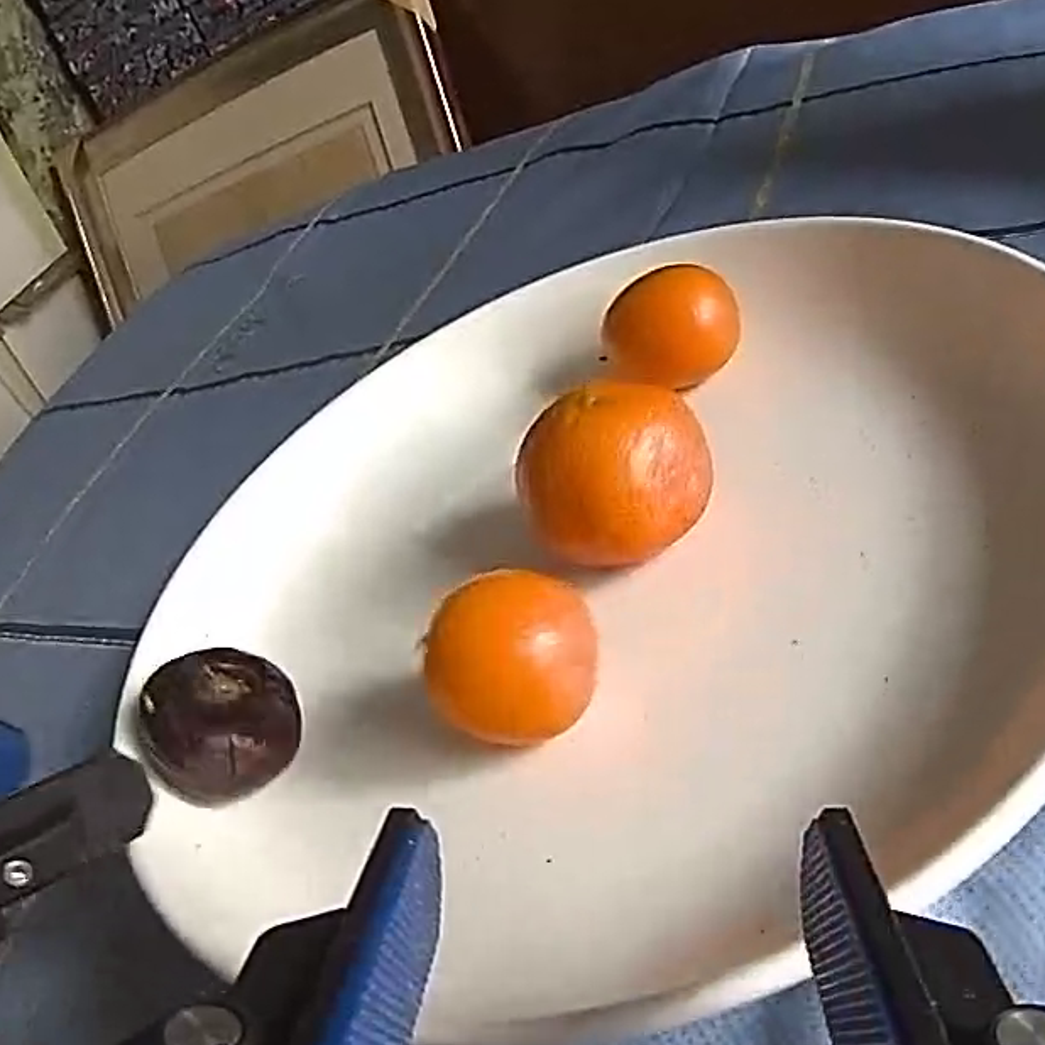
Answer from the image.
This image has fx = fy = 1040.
Query: How wide is the orange near 612,470, for grasping purposes in centimeters?
Result: 5
Query: Checking: how far is the white plate near 903,616 from my camera right now in centimeters?
Result: 22
Query: Tell me the distance between the camera and the orange near 612,470. (in centimeters)
Result: 24
